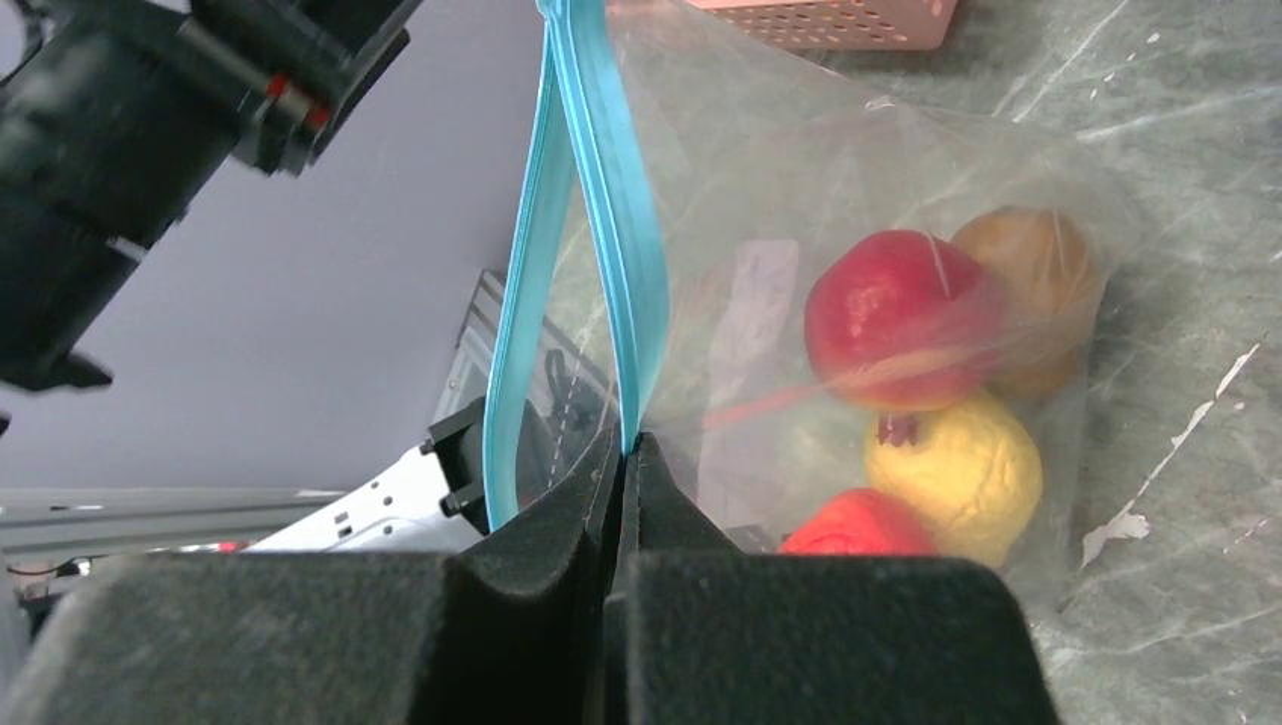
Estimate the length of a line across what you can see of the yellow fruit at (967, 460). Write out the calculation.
True span ≈ 5.6 cm
Opposite edges: (919, 512), (1012, 415)
Apparent span = √((1012 − 919)² + (512 − 415)²) = 134 px
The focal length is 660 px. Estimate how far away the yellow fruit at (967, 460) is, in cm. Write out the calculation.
Depth = focal length × true span / apparent span = 660 × 5.6 / 134 = 27.6 cm
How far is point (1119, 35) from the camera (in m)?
0.303
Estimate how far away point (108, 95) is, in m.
0.206
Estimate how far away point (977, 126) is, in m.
0.344
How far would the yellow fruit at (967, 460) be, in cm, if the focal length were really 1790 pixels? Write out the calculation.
Depth = focal length × true span / apparent span = 1790 × 5.6 / 134 = 74.8 cm
